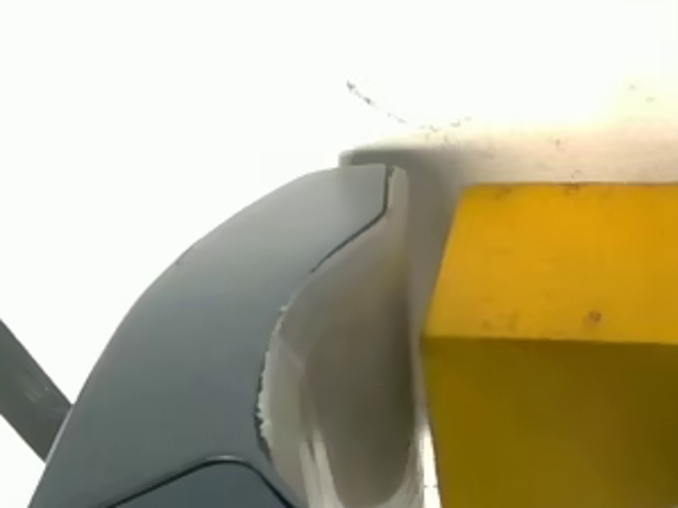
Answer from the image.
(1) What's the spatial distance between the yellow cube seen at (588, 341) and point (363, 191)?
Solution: 1.3 inches
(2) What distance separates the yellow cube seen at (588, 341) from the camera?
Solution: 4.1 inches
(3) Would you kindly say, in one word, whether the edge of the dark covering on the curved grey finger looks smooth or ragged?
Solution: Ragged
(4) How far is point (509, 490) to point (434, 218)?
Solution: 1.9 inches
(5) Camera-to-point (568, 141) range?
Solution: 5.2 inches
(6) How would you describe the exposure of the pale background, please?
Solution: Very bright and overexposed.
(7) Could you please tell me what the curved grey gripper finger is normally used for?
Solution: It is normally used for grasping and holding objects.
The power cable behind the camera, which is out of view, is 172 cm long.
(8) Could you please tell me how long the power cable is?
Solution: The power cable is 172 cm long.
